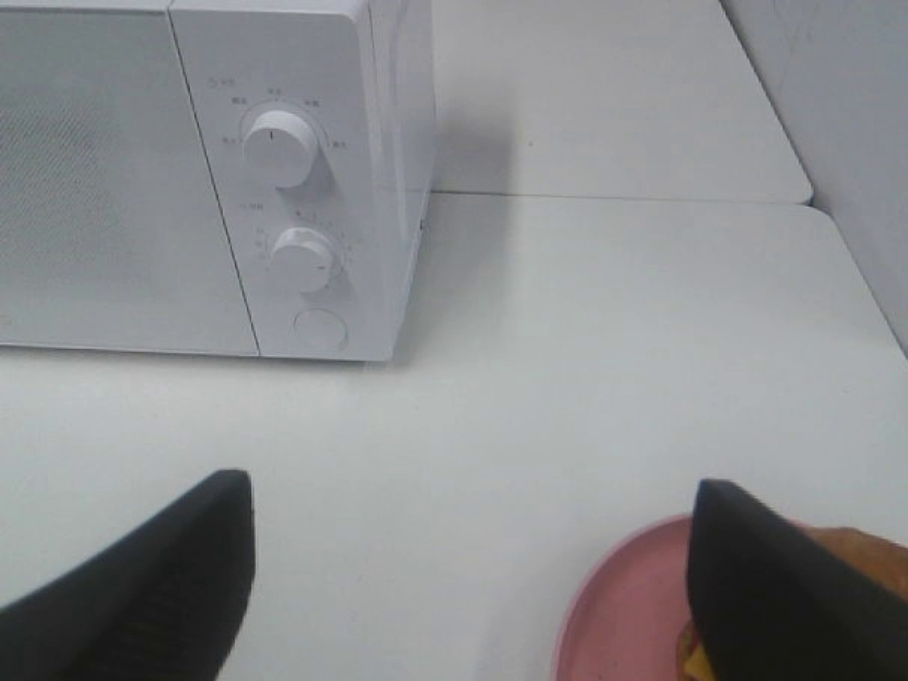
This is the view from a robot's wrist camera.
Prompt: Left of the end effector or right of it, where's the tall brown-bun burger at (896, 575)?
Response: Going by the photo, right.

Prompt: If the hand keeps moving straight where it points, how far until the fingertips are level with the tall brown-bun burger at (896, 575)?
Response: Something like 5.7 inches.

